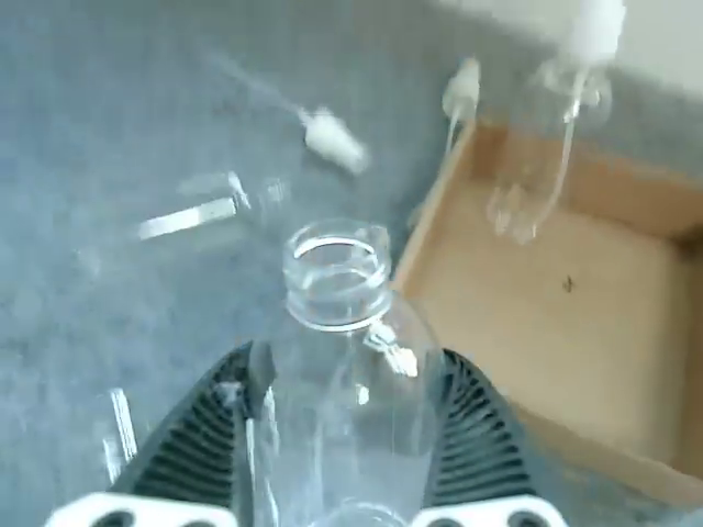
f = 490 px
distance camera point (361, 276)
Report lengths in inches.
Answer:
roughly 4.6 inches
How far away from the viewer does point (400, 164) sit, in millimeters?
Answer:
roughly 317 millimeters
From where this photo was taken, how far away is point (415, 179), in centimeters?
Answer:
roughly 31.0 centimeters
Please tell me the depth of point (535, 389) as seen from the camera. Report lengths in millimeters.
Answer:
roughly 238 millimeters
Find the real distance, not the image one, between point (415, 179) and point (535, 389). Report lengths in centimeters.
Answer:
roughly 14.3 centimeters
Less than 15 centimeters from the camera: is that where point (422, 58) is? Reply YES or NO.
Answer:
NO
